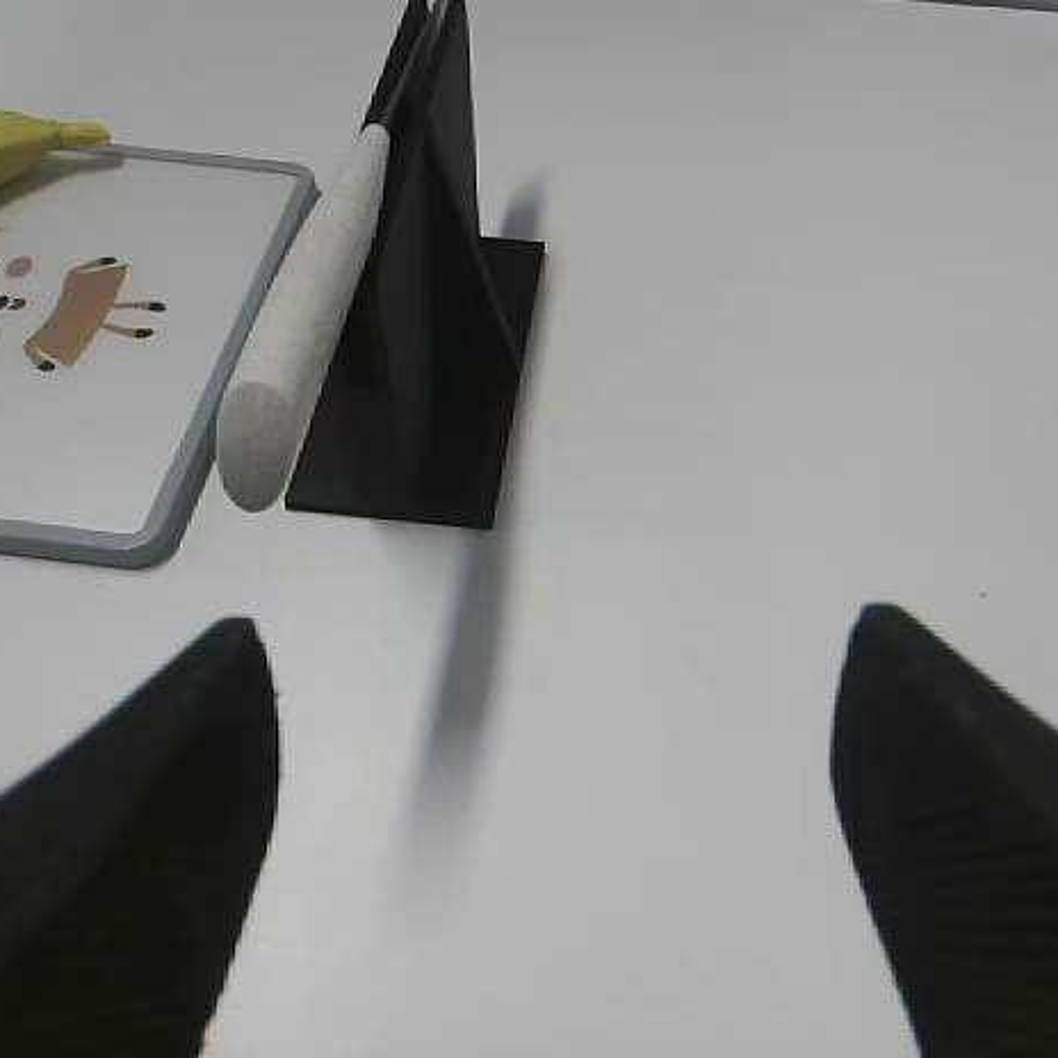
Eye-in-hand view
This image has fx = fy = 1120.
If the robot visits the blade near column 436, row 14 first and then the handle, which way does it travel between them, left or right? left
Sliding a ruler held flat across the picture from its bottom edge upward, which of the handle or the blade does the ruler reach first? the handle
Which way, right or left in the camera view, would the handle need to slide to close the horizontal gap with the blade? right
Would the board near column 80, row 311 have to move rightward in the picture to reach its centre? yes
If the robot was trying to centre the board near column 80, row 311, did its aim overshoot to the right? yes
